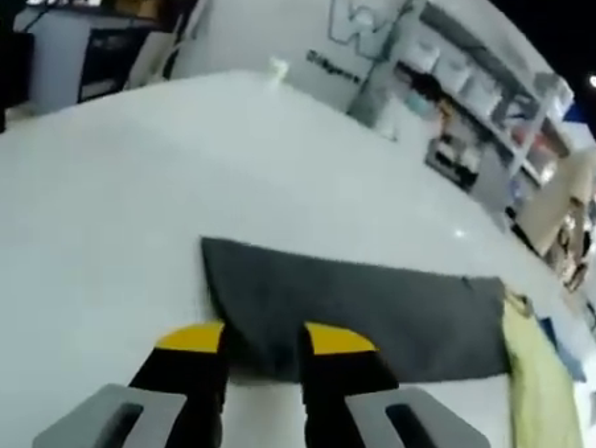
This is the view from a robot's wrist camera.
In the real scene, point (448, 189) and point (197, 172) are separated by 0.856 metres, point to point.
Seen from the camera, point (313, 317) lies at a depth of 0.163 metres.
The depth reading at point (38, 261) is 0.095 metres.
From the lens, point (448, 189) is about 0.839 metres away.
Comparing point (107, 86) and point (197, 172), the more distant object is point (107, 86).
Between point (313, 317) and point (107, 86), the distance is 2.282 metres.
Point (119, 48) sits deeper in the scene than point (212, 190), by 1.201 metres.
